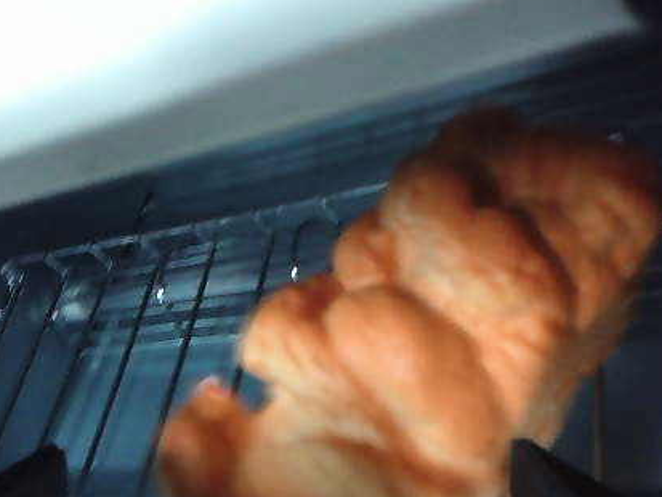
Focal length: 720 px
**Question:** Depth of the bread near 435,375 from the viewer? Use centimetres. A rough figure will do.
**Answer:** Approx. 11 centimetres

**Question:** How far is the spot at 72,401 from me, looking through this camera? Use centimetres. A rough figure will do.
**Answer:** Approx. 31 centimetres

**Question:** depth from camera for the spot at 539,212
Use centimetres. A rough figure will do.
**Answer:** Approx. 12 centimetres

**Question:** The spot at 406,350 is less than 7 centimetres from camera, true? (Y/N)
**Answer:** N

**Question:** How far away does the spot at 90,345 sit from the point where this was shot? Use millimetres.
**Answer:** Approx. 320 millimetres

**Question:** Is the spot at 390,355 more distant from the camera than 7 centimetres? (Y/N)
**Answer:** Y

